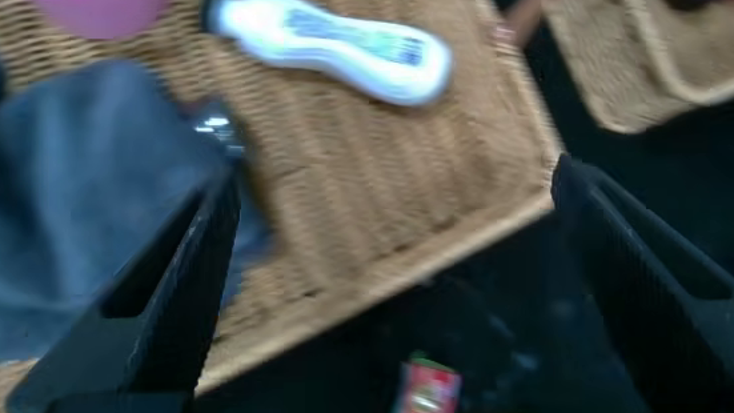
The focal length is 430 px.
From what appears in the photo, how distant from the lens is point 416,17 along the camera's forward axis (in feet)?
0.980

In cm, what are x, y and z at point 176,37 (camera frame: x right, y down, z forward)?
(-12.1, -10.7, 26.5)

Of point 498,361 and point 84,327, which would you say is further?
point 498,361

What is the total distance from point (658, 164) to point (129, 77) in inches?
14.33

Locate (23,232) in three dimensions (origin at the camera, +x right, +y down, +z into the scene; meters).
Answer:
(-0.149, 0.011, 0.183)

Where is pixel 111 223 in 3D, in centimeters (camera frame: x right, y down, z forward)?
(-11.7, 0.8, 19.4)

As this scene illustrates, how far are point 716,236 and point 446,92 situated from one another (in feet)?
0.786

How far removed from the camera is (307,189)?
0.270 m

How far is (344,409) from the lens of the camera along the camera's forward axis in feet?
0.868

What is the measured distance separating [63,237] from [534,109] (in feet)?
0.799

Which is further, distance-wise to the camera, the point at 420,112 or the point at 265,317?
the point at 420,112

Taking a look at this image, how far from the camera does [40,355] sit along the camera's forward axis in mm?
198

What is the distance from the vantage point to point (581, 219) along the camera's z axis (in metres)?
0.108

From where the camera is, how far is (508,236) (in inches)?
11.83

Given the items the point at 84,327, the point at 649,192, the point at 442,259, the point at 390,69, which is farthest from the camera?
the point at 649,192

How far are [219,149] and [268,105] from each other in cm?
6.6

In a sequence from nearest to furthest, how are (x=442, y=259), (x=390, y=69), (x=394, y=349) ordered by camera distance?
(x=442, y=259) < (x=390, y=69) < (x=394, y=349)

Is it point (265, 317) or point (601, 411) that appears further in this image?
point (601, 411)

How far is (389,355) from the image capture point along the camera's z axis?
0.274m

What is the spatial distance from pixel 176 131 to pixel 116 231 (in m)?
0.054

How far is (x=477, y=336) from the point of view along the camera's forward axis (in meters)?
0.287

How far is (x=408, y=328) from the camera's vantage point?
278 millimetres

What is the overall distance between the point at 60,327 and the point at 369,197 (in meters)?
0.176
